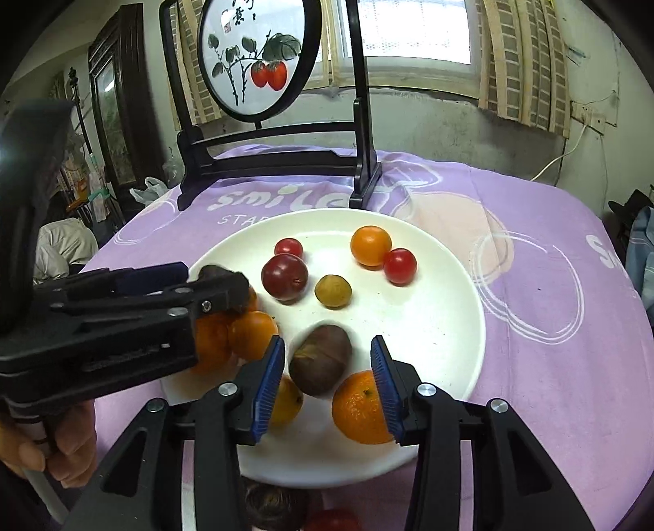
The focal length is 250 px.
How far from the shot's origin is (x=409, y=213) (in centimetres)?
29.1

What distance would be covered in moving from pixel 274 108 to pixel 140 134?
1.315 m

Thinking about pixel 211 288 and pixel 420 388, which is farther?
pixel 211 288

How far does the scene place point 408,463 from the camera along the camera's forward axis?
0.118m

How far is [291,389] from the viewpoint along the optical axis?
0.420ft

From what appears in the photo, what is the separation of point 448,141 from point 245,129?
871 mm

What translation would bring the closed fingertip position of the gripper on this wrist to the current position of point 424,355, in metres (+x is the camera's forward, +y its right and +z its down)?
(0.036, 0.068, 0.019)

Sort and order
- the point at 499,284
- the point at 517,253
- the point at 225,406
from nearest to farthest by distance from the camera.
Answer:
the point at 225,406, the point at 499,284, the point at 517,253

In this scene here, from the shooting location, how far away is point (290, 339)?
0.624ft

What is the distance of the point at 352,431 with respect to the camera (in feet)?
0.383

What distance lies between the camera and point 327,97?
776 mm

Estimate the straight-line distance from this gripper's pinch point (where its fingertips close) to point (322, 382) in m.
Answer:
0.026

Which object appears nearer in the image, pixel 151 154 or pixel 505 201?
pixel 505 201

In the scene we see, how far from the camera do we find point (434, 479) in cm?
3.8

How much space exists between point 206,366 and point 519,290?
0.882 ft

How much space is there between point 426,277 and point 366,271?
56mm

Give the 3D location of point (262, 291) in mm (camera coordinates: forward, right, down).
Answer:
(228, -61, 12)

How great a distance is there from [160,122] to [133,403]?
1.576m

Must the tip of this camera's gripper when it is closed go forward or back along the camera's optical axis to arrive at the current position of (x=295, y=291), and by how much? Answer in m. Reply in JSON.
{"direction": "forward", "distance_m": 0.073}

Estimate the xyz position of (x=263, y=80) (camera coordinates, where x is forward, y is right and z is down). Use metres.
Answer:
(0.261, -0.090, -0.275)

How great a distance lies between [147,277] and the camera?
0.457 feet

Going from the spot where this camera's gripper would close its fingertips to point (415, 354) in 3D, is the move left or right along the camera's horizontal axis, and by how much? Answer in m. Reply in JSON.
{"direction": "right", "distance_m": 0.061}

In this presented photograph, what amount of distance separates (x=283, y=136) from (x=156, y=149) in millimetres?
867

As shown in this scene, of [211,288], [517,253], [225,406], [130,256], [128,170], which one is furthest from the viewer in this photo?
[128,170]

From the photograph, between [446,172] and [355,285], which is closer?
[355,285]

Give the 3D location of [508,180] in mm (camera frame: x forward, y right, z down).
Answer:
(328, 310, -169)

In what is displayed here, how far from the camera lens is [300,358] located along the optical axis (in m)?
0.140
